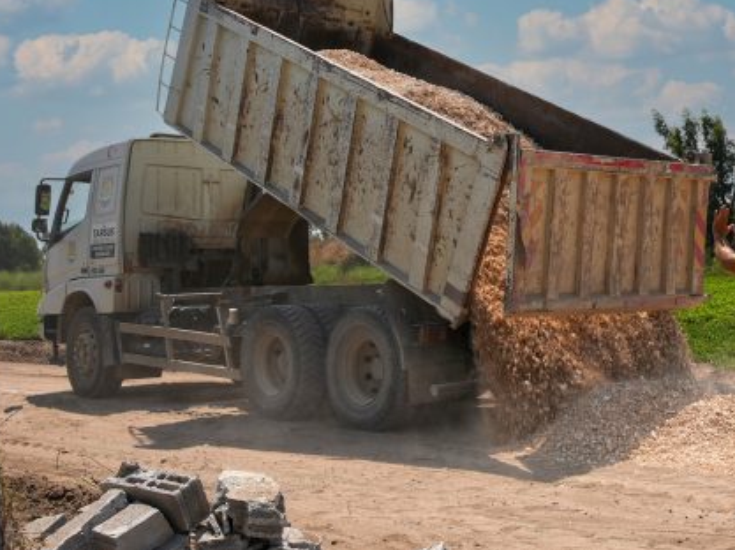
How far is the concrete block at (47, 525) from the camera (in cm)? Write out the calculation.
Opposite edges: (22, 534), (67, 513)
Actual size ≈ 26.5 cm
Size in pixels = √((67 - 22)² + (534 - 513)²) = 50 px
Focal length ≈ 1370 px
Depth = focal length × actual size / size in pixels = 1370 × 26.5 / 50 = 726.1 cm
